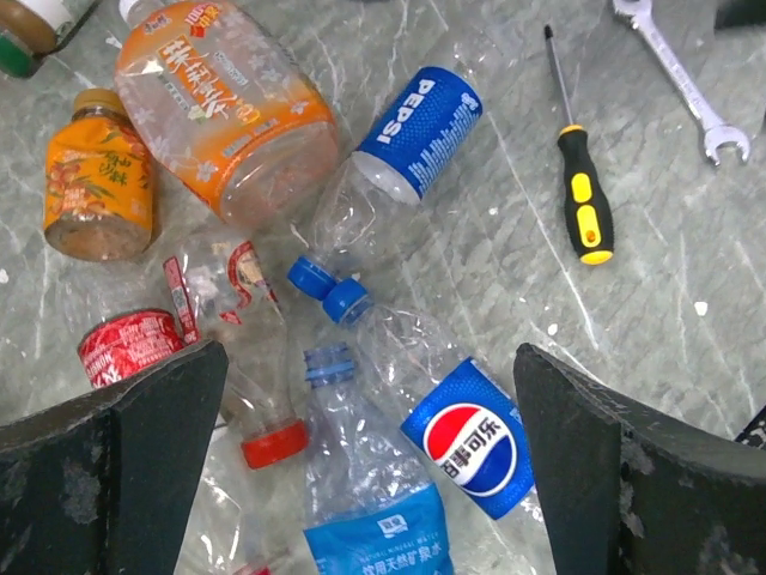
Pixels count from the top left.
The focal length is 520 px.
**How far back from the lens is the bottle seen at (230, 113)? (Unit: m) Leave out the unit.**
0.323

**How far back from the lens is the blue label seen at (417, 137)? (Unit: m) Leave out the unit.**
0.331

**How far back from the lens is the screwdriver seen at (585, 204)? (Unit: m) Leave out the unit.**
0.349

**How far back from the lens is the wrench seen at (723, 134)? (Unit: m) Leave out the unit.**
0.383

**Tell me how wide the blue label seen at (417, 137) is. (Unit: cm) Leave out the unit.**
5.2

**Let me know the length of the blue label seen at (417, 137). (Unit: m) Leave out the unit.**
0.075

